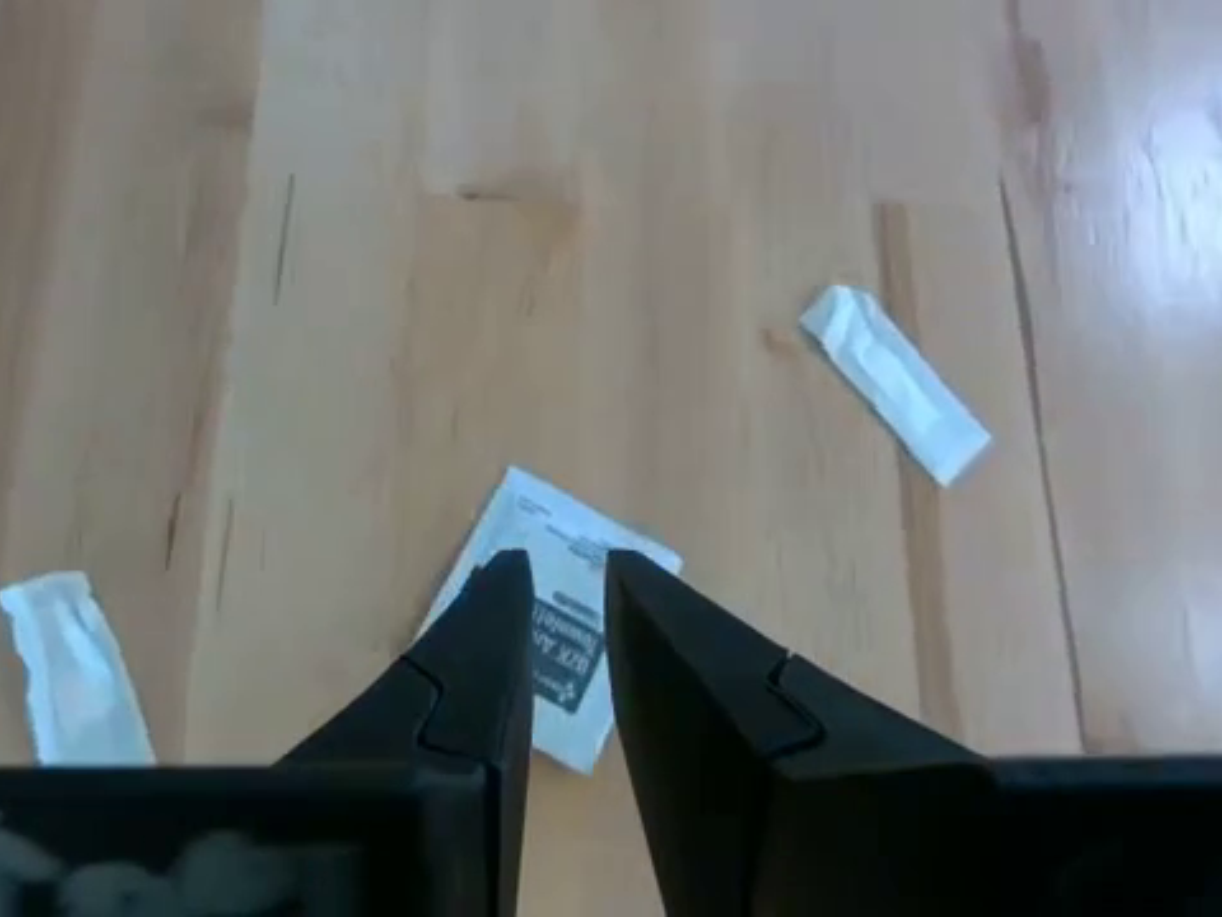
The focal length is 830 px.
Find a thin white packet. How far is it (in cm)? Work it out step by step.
Position in the image: (85, 711)
Edges: (30, 687), (124, 663)
Span in the image = sqrt((124 - 30)^2 + (687 - 663)^2) = 97 px
Physical span: about 2.0 cm
Distance = focal length * physical span / span in the image = 830 * 2.0 / 97 = 17.1 cm
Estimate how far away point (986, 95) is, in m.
0.258
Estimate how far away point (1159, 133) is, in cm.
26.4
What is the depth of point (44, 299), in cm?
20.0
